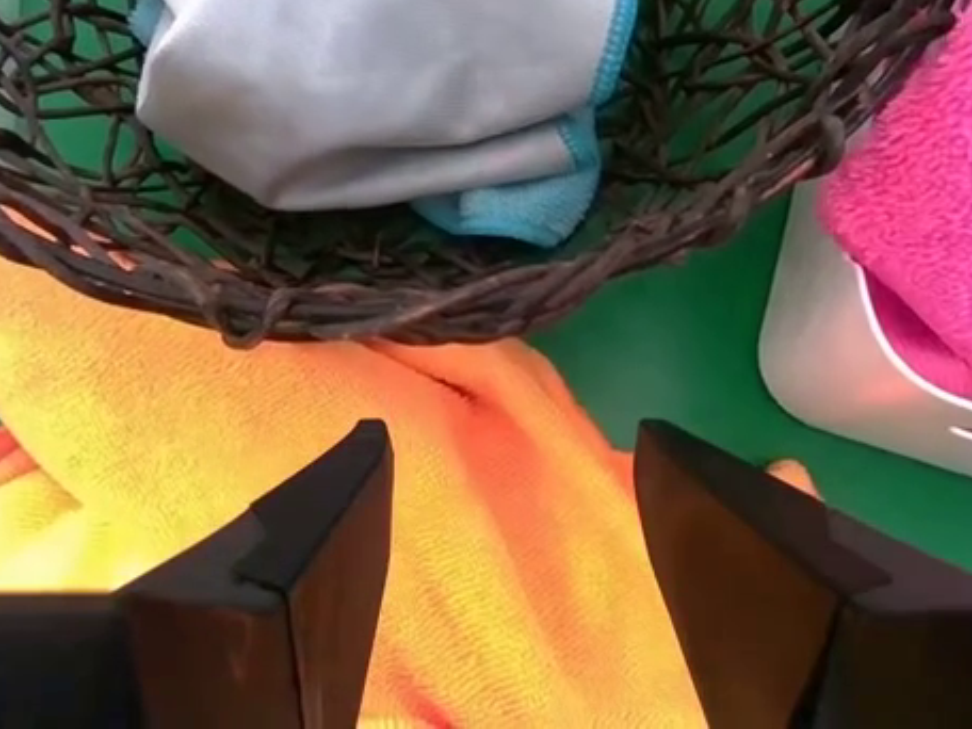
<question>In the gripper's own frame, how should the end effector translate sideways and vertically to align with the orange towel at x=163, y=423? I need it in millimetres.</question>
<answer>92 millimetres left, then 33 millimetres down</answer>
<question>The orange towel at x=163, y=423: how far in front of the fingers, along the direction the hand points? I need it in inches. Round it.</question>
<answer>3 inches</answer>
